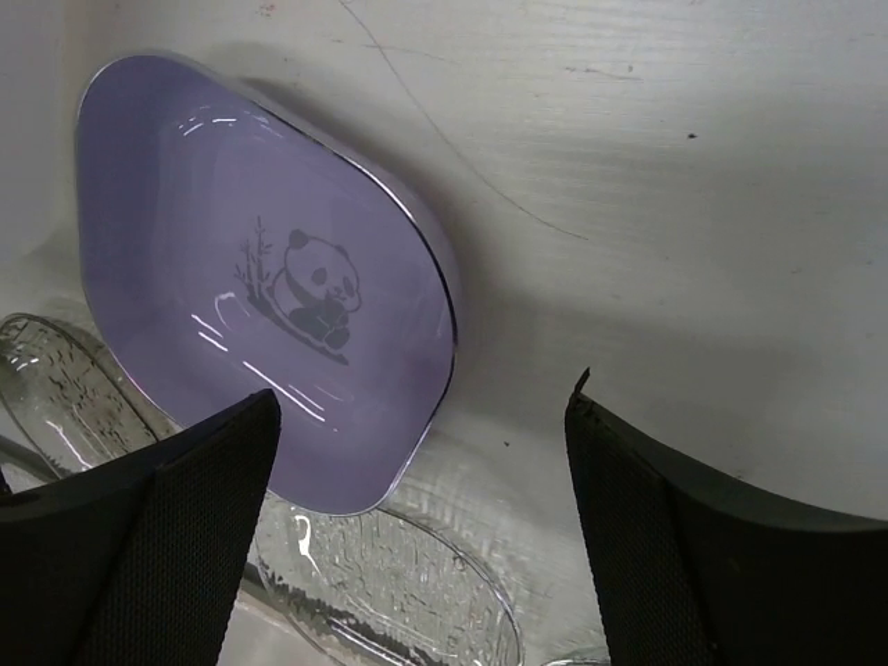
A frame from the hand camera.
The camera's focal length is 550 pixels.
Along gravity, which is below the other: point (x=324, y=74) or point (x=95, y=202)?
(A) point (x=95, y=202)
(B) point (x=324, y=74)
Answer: B
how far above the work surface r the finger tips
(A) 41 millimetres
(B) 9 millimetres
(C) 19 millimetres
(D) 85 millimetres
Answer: A
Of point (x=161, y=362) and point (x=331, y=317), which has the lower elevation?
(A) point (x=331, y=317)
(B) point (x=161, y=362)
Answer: A
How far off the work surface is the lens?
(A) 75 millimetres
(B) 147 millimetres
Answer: B
